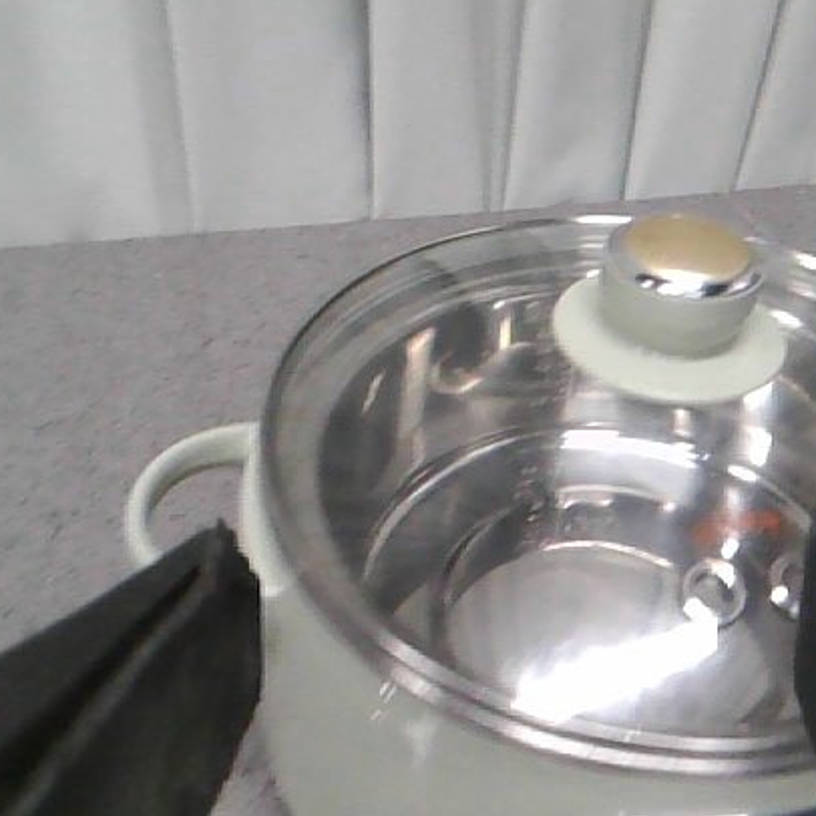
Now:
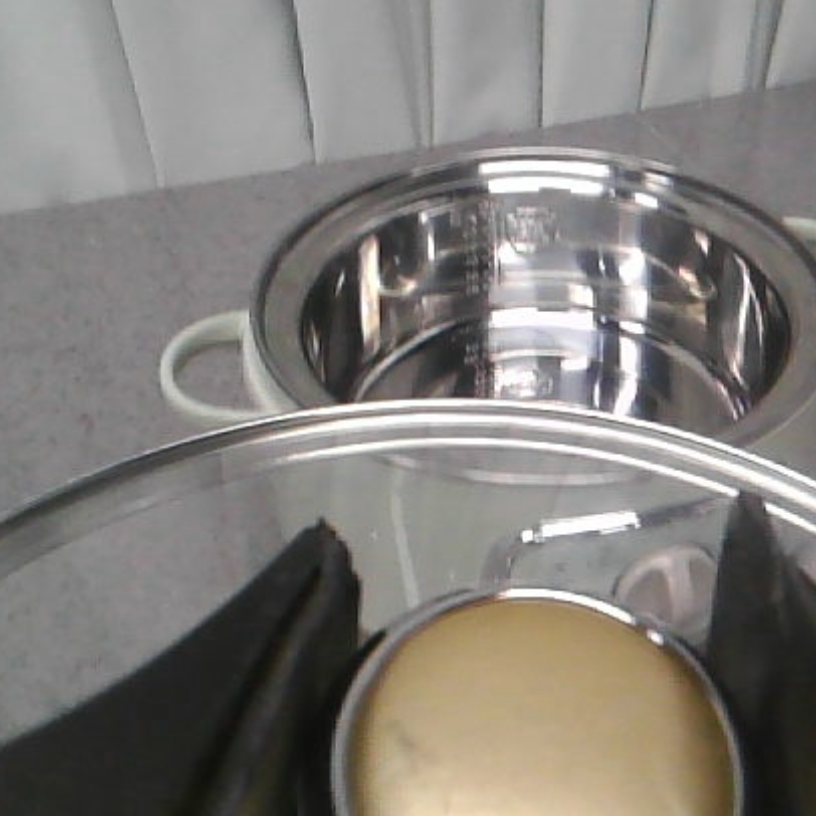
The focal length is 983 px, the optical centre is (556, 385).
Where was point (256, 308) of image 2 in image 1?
[268, 428]
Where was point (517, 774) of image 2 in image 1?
out of view
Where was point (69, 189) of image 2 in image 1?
[91, 227]
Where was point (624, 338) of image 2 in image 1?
[728, 486]
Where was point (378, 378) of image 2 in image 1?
[410, 509]
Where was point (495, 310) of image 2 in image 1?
[567, 428]
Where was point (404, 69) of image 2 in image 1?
[479, 126]
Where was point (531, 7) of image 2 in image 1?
[627, 69]
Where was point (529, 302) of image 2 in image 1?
[611, 423]
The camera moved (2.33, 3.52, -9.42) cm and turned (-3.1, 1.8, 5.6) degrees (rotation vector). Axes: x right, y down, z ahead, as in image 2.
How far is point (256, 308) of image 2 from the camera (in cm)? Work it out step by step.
Same point in image 1: (268, 428)
Lens distortion: small
With the camera's turn undone = (268, 428) rotated by (3.1, -1.8, -5.6) degrees = (238, 405)
Shift in y = 405 - 308 = 97 px
Pixels from centre = 405 - 385 = 20 px
Depth = (focal length * move down - pixels from centre * move ahead) / shift = (983 * 3.52 - 20 * (-9.42)) / 97 = (3460.16 - (-188.4)) / 97 = 3648.56 / 97 = 37.6 cm
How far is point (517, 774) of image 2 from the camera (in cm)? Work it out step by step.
Same point in image 1: out of view, so can't triangulate
Depth by eye ~ 9.1 cm
